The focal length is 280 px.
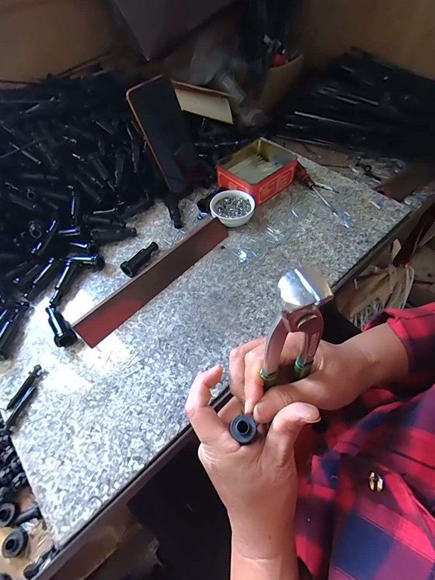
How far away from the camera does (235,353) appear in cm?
24.8

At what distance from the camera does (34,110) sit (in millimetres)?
437

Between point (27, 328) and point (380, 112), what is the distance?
78.2 centimetres

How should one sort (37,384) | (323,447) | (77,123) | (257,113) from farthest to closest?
(257,113), (77,123), (323,447), (37,384)

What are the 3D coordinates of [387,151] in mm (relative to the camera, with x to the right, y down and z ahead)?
(362, -295, 590)

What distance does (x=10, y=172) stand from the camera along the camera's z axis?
46.1cm

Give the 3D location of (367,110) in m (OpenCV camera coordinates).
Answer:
(0.330, -0.396, 0.609)

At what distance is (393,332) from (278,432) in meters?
0.169

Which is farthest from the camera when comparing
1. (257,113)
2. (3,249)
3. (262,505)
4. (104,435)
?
(257,113)

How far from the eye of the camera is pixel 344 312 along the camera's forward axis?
902 millimetres

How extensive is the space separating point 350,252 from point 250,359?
11.56 inches

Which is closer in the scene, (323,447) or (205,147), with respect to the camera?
(323,447)

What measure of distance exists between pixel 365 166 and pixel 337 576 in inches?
25.82

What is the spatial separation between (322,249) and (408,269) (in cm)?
55.5

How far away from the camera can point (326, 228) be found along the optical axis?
467mm

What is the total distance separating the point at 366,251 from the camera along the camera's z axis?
43.3 cm

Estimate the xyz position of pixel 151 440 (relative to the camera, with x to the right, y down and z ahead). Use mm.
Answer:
(-69, 156, 301)

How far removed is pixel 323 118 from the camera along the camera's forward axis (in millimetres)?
653

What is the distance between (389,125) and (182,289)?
0.562 meters

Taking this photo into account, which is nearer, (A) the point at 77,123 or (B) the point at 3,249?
(B) the point at 3,249

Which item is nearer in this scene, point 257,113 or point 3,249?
point 3,249

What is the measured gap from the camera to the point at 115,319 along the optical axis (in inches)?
15.04

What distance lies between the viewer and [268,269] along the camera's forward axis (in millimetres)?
422
